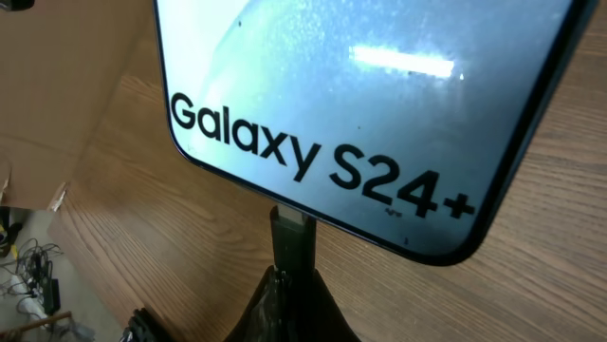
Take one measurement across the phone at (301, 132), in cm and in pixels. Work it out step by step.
Physical size ≈ 7.5 cm
Edges: (171, 132), (533, 132)
Size in pixels = 533 - 171 = 362 px
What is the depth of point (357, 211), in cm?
6.1
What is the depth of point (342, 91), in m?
0.06
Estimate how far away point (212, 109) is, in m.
0.07
